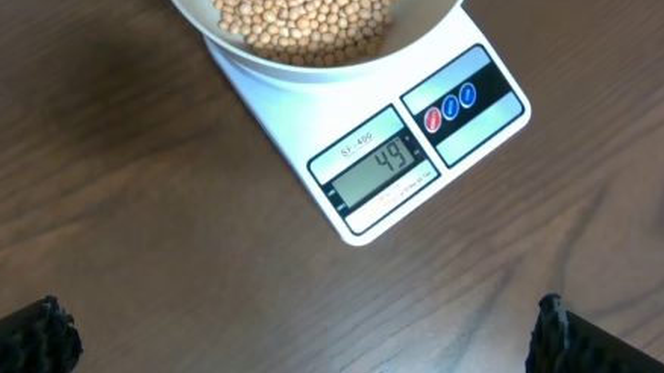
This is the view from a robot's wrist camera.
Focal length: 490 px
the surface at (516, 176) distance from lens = 333 mm
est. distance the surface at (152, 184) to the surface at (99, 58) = 93 mm
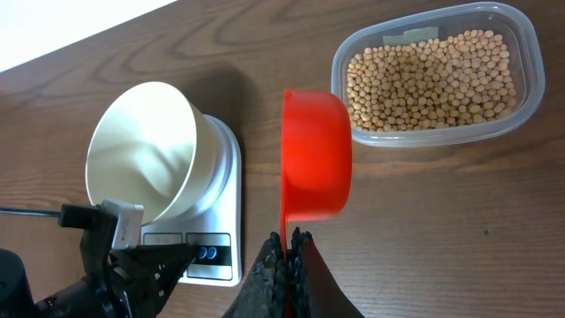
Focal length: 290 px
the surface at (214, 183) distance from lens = 341 mm
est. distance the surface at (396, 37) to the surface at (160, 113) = 288 mm
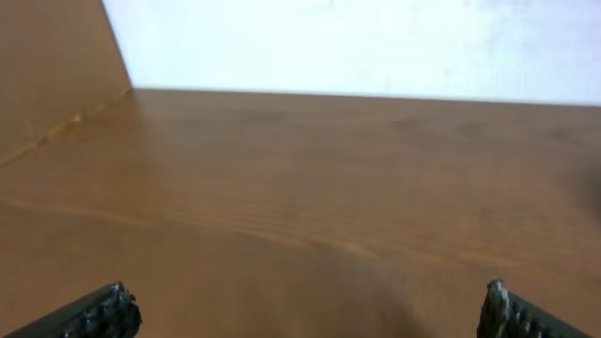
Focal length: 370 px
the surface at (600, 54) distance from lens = 484 mm
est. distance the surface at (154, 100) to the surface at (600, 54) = 687 mm
